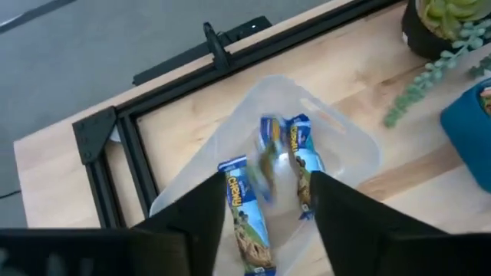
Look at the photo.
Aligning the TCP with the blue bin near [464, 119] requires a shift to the right.
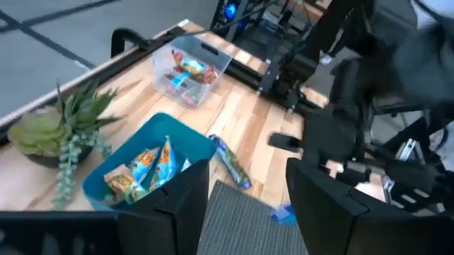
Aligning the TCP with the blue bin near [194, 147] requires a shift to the left.
